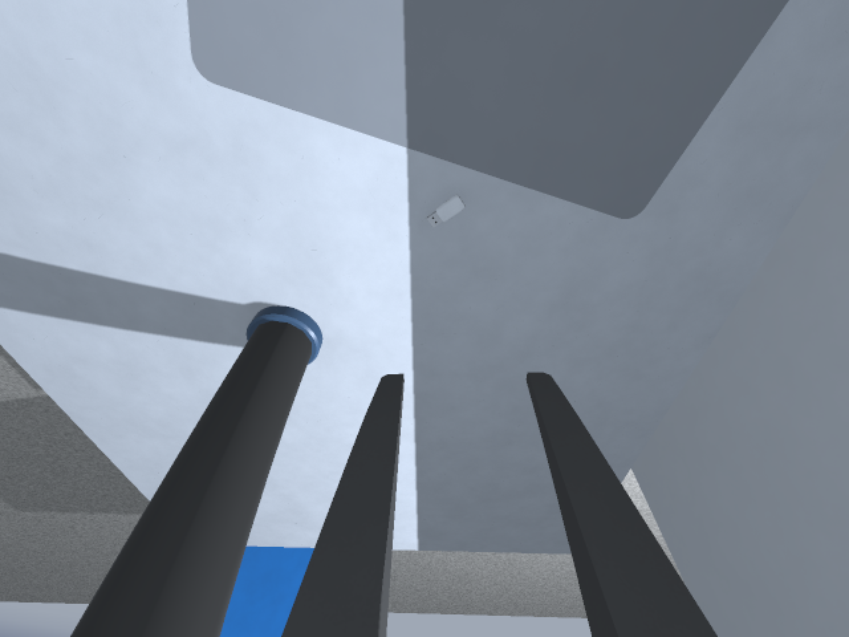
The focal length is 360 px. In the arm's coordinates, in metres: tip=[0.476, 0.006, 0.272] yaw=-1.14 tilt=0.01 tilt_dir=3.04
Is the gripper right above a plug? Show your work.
Plug: at (446, 210)
Going straight down, the gripper lands at: (445, 169)
Gap right in the picture ~ 0.001 m
Gap up in the picture ~ -0.037 m
Picture right, in the arm's axes = (cos(yaw), sin(yaw)) = (cos(-1.14), sin(-1.14)) = (0.418, -0.909)
Picture up, in the arm's axes = (-sin(yaw), cos(yaw)) = (0.909, 0.418)
Move = gap right * picture right + gap up * picture up = 0.001 * (0.418, -0.909) + (-0.037) * (0.909, 0.418) = (-0.033, -0.016) m
Target = tip + move = (0.476, 0.006) + (-0.033, -0.016) = (0.443, -0.010) m
Distance to move = sqrt((-0.033)**2 + (-0.016)**2) = 0.037 m
Lined up (within 0.02 m)? 0.037 >= 0.02, so no
